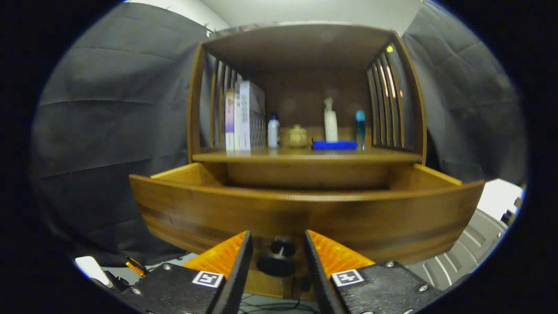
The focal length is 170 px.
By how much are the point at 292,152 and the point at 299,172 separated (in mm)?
106

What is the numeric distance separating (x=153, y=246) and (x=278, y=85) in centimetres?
118.8

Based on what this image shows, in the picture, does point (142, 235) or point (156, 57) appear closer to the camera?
point (142, 235)

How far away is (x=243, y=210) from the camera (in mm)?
172

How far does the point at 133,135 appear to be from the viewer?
2.128 ft

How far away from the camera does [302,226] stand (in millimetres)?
162

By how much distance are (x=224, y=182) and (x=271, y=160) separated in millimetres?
228

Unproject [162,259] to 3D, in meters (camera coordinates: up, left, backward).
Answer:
(-0.715, 0.712, -0.662)

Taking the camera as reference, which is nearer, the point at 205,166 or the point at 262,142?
the point at 205,166

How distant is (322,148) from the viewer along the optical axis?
19.10 inches

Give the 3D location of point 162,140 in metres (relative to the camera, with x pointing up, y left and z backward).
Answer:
(0.111, 0.671, -0.812)

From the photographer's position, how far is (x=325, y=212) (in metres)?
0.15

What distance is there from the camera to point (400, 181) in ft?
1.10

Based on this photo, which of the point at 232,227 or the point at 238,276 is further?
the point at 232,227

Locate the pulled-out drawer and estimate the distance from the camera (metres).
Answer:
(303,216), 0.160 metres

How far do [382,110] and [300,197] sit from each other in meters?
0.50

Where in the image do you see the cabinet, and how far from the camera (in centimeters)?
(305, 97), 64.1 centimeters

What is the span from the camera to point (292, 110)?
660 mm

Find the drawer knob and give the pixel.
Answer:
[278, 257]

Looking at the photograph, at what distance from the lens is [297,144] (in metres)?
0.55
